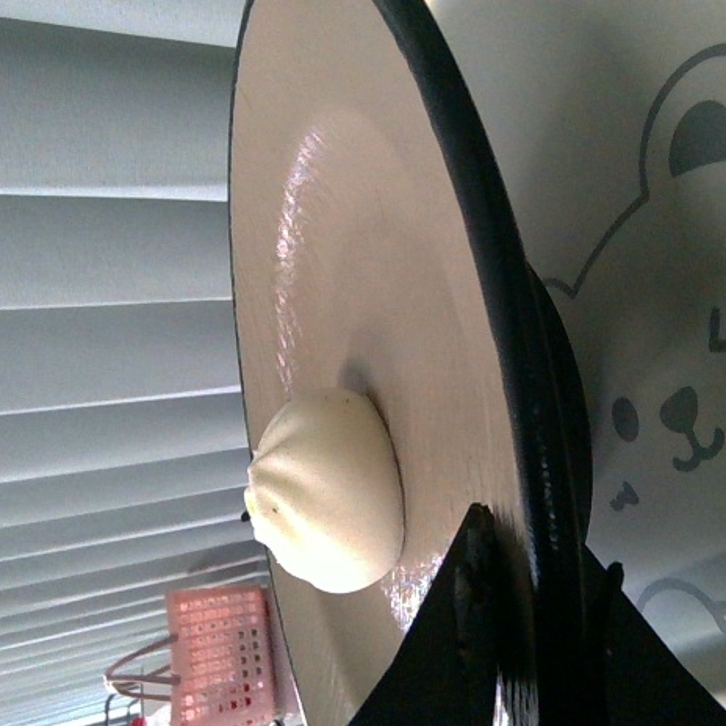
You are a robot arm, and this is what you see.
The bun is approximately 0.042 m in width.
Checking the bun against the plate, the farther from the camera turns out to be the plate.
